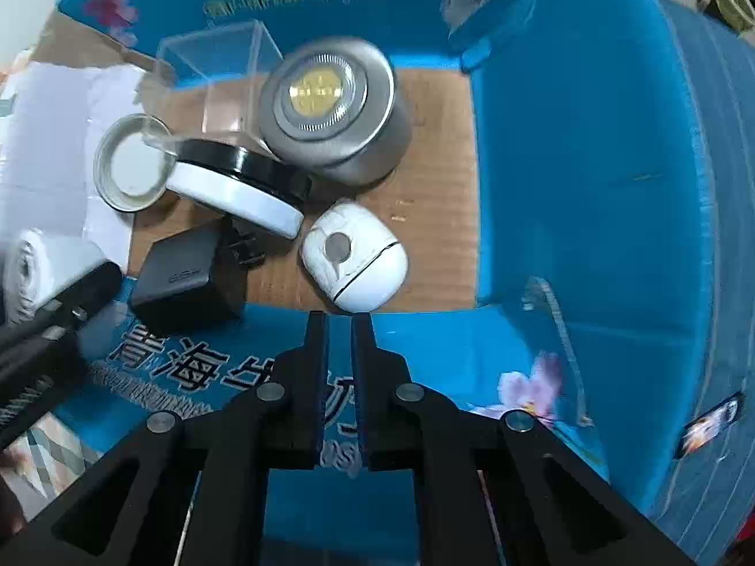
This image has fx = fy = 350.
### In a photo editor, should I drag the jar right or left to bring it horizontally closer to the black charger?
right

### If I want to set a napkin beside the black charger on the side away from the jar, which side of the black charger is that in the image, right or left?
right

